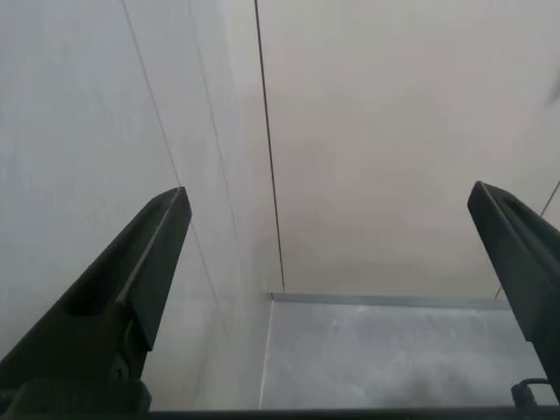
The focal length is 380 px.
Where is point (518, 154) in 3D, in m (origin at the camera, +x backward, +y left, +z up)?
(-0.464, -0.305, 0.071)

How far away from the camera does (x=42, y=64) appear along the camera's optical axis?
0.477ft

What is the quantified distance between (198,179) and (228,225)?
11.0 cm

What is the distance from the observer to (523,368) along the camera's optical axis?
0.689 metres

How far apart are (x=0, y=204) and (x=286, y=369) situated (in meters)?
0.663

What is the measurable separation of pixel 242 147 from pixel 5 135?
1.119 feet

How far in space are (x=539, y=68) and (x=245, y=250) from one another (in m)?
0.401

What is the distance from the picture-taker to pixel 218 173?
1.204 feet

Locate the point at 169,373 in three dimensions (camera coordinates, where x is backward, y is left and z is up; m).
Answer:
(-0.280, 0.080, -0.120)

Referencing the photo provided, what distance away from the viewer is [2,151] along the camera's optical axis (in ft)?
0.439

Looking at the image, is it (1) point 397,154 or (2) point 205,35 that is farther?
(1) point 397,154

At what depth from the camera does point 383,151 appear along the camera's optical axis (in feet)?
1.564

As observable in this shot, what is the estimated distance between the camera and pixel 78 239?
177 mm

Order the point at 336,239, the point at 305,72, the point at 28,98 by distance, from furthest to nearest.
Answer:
the point at 336,239, the point at 305,72, the point at 28,98

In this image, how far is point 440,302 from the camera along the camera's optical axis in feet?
2.581

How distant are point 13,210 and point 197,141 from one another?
7.03 inches

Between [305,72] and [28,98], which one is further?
[305,72]

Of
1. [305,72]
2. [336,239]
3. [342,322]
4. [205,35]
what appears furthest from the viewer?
[342,322]

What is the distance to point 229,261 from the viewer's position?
0.426m

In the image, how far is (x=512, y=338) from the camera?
732 millimetres

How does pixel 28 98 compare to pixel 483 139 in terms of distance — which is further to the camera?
pixel 483 139

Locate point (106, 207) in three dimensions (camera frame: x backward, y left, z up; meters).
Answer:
(-0.190, 0.084, 0.001)

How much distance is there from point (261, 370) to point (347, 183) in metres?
0.387
